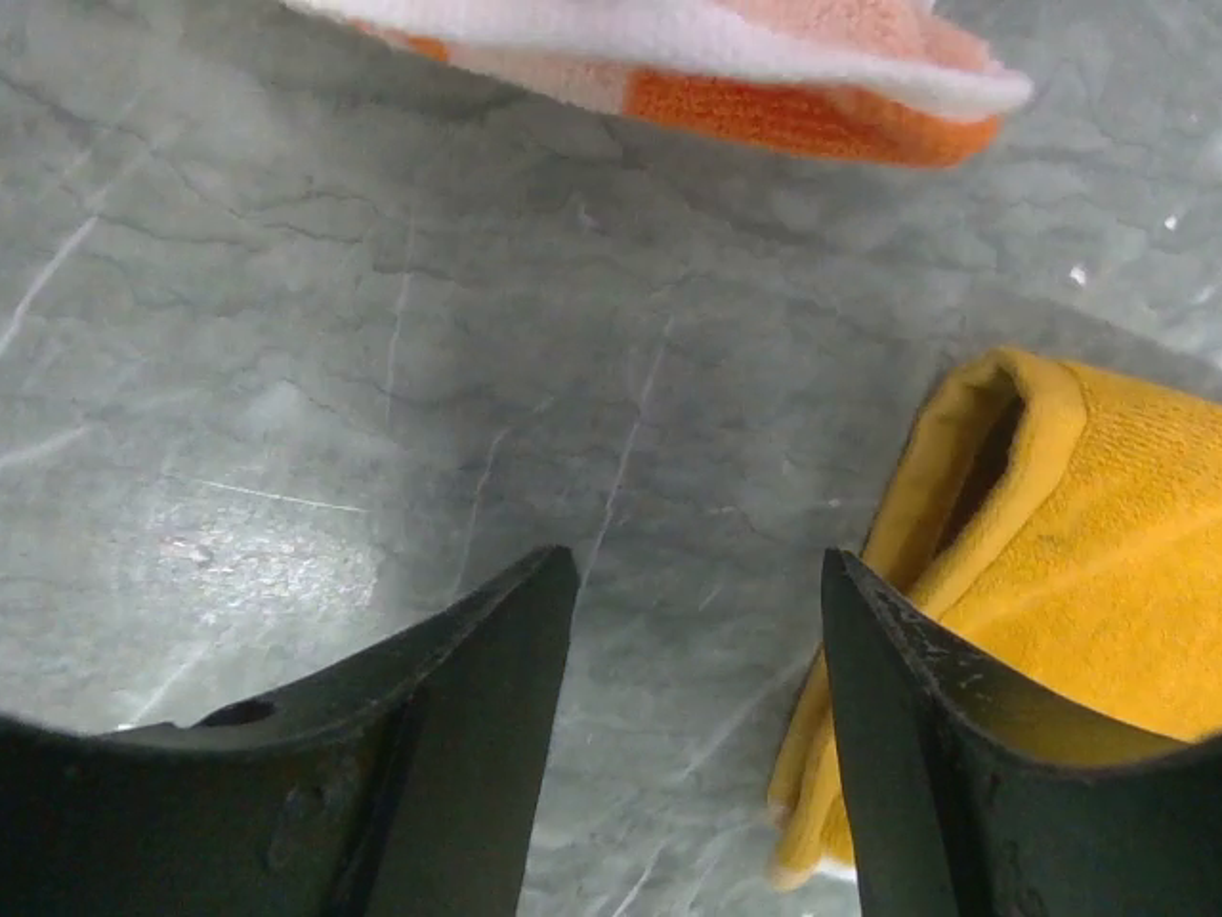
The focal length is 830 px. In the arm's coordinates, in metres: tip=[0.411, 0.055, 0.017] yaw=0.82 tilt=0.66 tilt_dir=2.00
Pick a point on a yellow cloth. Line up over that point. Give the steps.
Yellow cloth: pixel (1209, 574)
Going straight down, the gripper lands at: (681, 540)
Gap right in the picture ≈ 0.122 m
Gap up in the picture ≈ -0.018 m
Picture right, in the arm's axes = (cos(yaw), sin(yaw)) = (cos(0.82), sin(0.82)) = (0.682, 0.731)
Picture up, in the arm's axes = (-sin(yaw), cos(yaw)) = (-0.731, 0.682)
Move = gap right × picture right + gap up × picture up = 0.122 × (0.682, 0.731) + (-0.018) × (-0.731, 0.682) = (0.096, 0.077) m
Goal = tip + move = (0.411, 0.055) + (0.096, 0.077) = (0.507, 0.132) m
Distance to move = √(0.096² + 0.077²) = 0.123 m
Lined up before the move (within 0.02 m)? 0.123 ≥ 0.02, so no
